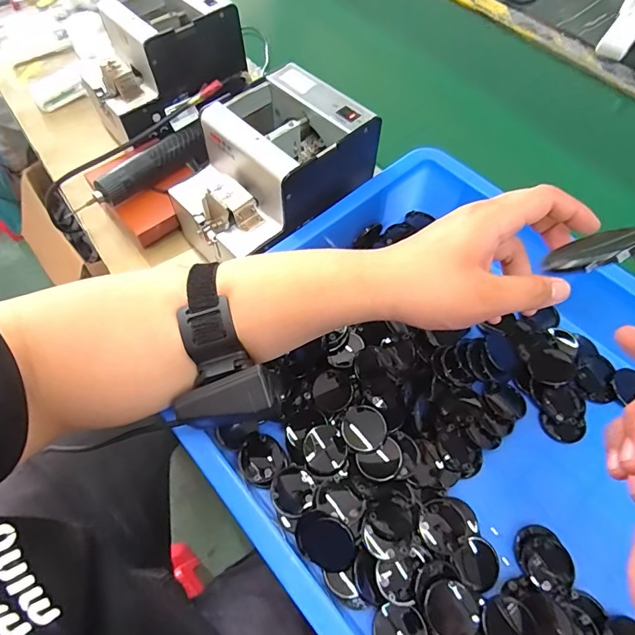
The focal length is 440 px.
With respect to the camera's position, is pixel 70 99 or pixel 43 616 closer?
pixel 43 616

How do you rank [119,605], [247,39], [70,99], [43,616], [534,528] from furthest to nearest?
1. [247,39]
2. [70,99]
3. [534,528]
4. [119,605]
5. [43,616]

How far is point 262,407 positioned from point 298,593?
0.12 metres

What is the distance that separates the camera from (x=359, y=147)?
43.4 cm

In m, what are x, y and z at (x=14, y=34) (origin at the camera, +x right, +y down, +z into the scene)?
(-0.530, -0.495, 0.734)

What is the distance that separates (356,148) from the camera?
43.2 centimetres

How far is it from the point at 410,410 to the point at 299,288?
170 mm

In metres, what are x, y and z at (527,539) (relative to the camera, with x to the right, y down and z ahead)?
(0.163, 0.172, 0.362)

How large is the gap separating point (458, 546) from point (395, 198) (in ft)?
1.07

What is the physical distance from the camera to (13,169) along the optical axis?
5.163 feet

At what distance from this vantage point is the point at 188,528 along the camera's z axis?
1009 millimetres

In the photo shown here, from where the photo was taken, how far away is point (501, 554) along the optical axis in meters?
0.36

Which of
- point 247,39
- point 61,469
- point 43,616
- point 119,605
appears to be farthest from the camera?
point 247,39

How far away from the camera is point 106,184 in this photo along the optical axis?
0.47 m

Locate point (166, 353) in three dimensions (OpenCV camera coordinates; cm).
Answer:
(-10.0, 2.3, 29.2)

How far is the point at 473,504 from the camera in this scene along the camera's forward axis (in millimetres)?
378

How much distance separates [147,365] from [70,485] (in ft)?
1.04

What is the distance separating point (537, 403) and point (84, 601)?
0.38m

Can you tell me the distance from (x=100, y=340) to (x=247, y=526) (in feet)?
0.52

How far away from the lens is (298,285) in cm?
29.2

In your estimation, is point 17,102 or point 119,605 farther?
point 17,102

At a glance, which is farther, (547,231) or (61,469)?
(61,469)

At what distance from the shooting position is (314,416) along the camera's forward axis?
0.40 meters
